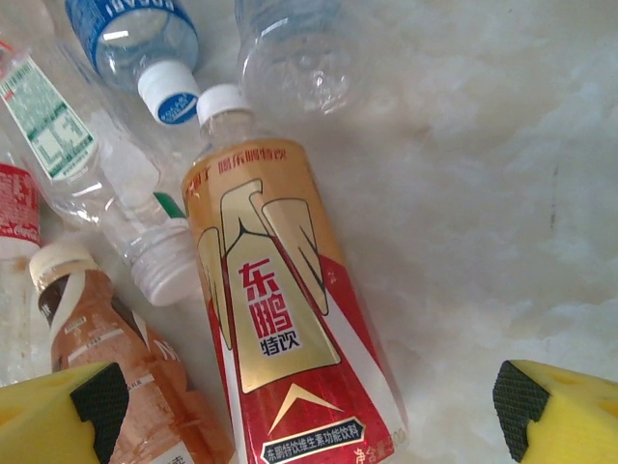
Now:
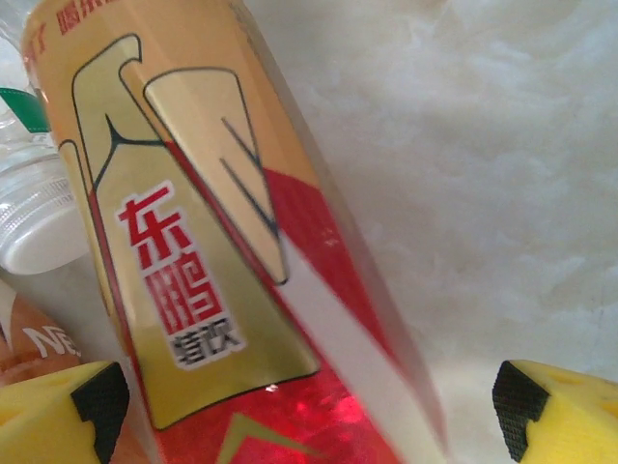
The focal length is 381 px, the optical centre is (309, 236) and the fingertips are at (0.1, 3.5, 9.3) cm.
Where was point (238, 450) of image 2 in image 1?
[291, 406]
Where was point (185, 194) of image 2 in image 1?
[278, 264]
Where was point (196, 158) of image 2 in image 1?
[286, 246]
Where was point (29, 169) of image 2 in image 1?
[170, 240]
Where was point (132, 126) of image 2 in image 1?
[253, 225]
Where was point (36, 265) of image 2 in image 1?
[164, 300]
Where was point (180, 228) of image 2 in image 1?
[273, 281]
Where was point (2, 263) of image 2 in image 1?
[149, 298]
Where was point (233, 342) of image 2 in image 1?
[296, 344]
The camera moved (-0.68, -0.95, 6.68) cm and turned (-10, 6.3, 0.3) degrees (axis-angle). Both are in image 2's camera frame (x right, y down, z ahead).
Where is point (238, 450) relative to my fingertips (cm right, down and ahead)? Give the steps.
Match in image 1: (291, 406)
Lens distortion: small
Without the rotation = (291, 406) rotated by (10, -6.3, -0.3) degrees = (252, 333)
Shift in y = 333 − 450 = -117 px
Pixels from centre = 333 − 236 = 97 px
Depth = (focal length × move down − pixels from centre × move ahead) / shift = (381 × (-0.95) − 97 × 6.68) / (-117) = (-361.95 − 647.96) / (-117) = -1009.91 / (-117) = 8.6 cm
Right of the camera = (x − centre x) × depth / focal length = (238 − 309) × 8.6 / 381 = -1.6 cm
Down from the camera = (y − centre y) × depth / focal length = (450 − 236) × 8.6 / 381 = 4.8 cm
From the fingertips = (right, down, depth) − fingertips = (-1.6, 4.8, 8.6) − (0.1, 3.5, 9.3) = (-1.7, 1.3, -0.7) cm
Would closing now pinch that exact spot? yes
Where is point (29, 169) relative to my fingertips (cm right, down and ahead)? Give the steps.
Match in image 1: (170, 240)
Lens distortion: small
Without the rotation = (170, 240) rotated by (10, -6.3, -0.3) degrees = (118, 172)
Shift in x = 118 − 29 = 89 px
Pixels from centre = 118 − 309 = -191 px
Depth = (focal length × move right − pixels from centre × move ahead) / shift = (381 × (-0.68) − (-191) × 6.68) / 89 = (-259.08 − (-1275.88)) / 89 = 1016.8 / 89 = 11.4 cm
Right of the camera = (x − centre x) × depth / focal length = (29 − 309) × 11.4 / 381 = -8.4 cm
Down from the camera = (y − centre y) × depth / focal length = (169 − 236) × 11.4 / 381 = -2.0 cm
From the fingertips = (right, down, depth) − fingertips = (-8.4, -2.0, 11.4) − (0.1, 3.5, 9.3) = (-8.5, -5.5, 2.1) cm
Would closing now pinch that exact spot? no
